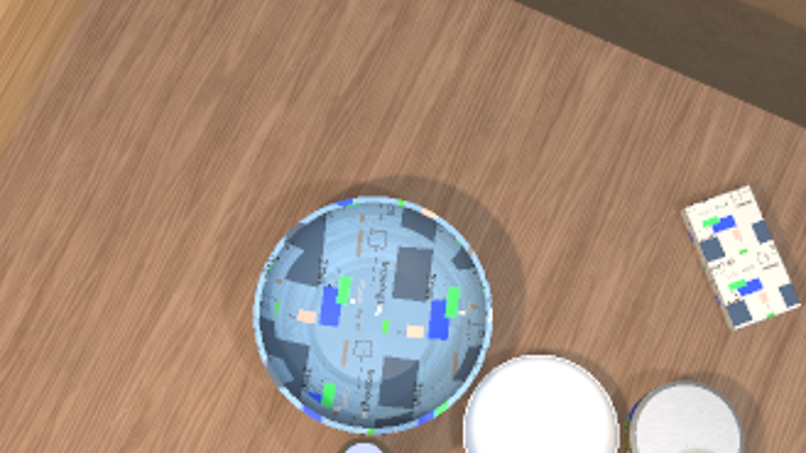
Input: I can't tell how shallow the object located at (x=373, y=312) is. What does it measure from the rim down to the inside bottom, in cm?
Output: approx. 5.0 cm
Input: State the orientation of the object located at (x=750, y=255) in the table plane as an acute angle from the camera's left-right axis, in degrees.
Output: approx. 70°
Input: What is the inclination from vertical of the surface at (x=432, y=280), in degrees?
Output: approx. 59°
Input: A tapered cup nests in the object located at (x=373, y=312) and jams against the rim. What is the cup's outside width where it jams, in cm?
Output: approx. 16.9 cm
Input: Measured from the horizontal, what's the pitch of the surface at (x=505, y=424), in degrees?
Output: approx. 0°
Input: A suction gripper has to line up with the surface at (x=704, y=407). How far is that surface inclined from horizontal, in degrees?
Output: approx. 1°
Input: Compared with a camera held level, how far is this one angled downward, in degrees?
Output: approx. 78°
